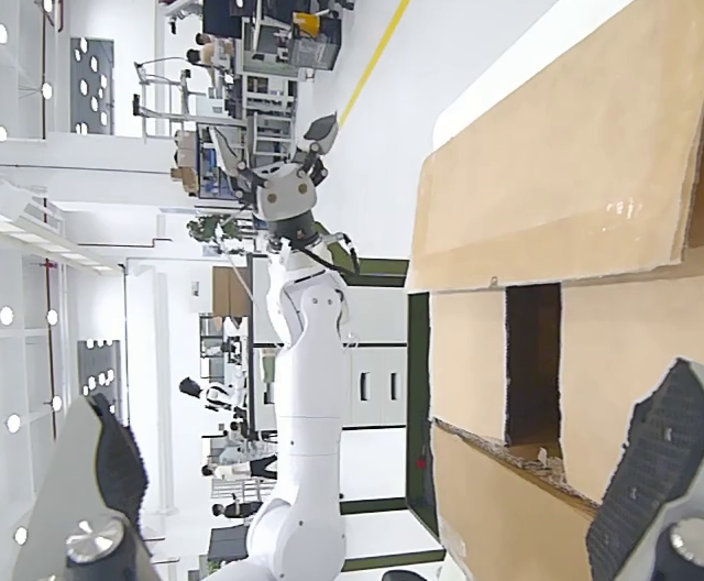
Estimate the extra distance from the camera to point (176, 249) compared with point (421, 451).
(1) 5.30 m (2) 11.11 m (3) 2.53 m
1
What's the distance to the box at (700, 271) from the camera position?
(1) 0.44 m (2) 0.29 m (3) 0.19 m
3
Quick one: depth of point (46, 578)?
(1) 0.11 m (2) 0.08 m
2
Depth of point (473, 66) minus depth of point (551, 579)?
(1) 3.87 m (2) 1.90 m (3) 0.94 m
2
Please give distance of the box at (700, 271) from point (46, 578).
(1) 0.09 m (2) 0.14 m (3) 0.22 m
3
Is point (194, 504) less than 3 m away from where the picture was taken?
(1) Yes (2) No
2
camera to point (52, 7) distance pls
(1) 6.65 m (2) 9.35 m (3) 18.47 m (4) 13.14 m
1
